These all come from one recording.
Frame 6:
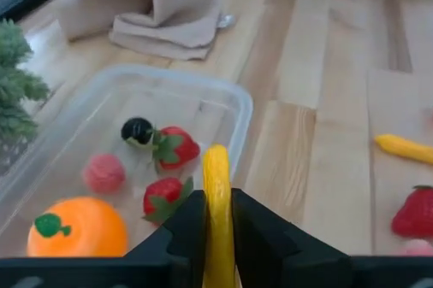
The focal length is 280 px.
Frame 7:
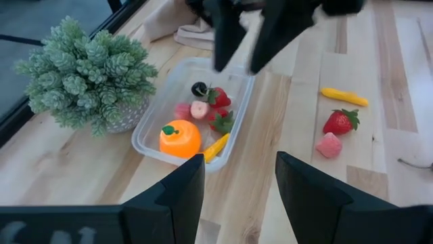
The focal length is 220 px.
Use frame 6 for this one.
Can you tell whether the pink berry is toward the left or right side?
left
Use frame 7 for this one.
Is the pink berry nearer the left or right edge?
right
